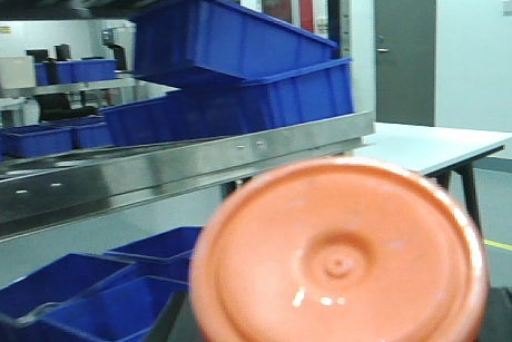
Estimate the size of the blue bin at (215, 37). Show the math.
True size ≈ 39.7 cm
Edges: (135, 48), (297, 27)
Size in the image = √((297 - 135)² + (48 - 27)²) = 163 px
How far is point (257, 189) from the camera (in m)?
0.094
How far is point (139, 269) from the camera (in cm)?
189.8
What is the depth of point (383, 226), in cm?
8.9
